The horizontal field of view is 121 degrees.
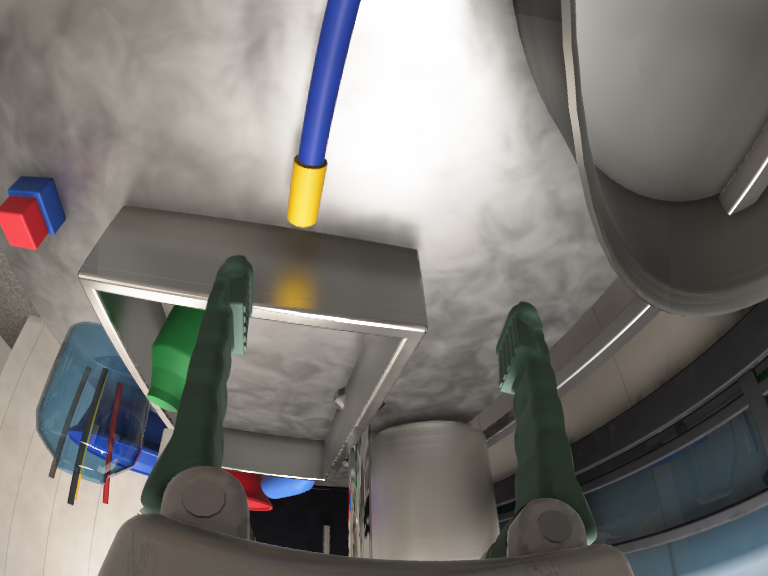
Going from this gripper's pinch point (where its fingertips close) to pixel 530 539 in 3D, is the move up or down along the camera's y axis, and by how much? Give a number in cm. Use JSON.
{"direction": "down", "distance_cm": 4.5}

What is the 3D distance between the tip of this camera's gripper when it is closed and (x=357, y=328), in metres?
0.125

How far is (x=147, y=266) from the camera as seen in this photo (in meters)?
0.266

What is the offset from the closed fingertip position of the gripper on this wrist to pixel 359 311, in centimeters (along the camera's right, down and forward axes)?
(-1.9, 1.0, 12.0)

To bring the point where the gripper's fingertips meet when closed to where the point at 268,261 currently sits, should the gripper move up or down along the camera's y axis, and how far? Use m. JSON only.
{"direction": "up", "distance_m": 0.033}

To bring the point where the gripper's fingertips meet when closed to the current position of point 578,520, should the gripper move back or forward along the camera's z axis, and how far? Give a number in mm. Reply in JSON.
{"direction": "back", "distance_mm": 111}

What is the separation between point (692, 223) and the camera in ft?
0.951

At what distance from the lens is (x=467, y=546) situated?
0.516 metres

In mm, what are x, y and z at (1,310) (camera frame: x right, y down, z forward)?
(-3090, 182, 1767)

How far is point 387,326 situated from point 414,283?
58 mm

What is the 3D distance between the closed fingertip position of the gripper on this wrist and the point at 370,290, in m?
0.139

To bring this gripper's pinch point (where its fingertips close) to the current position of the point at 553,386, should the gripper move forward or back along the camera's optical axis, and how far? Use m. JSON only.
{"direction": "back", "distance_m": 0.056}

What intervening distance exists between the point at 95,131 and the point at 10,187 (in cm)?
14.5

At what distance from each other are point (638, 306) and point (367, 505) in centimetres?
48.5

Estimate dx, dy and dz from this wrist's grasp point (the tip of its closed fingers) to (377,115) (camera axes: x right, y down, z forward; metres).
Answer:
(-0.004, -0.144, 0.086)

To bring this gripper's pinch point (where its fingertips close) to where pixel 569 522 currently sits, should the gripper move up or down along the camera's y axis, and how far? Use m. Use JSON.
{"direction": "down", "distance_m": 0.045}

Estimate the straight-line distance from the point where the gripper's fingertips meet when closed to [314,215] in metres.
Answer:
0.141

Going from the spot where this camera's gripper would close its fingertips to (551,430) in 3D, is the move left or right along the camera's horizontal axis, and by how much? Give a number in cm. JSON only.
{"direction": "right", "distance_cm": 5.4}

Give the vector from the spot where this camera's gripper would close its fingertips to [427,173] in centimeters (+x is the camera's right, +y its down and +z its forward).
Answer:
(3.9, -10.9, 12.7)

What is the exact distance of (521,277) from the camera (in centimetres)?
40.6
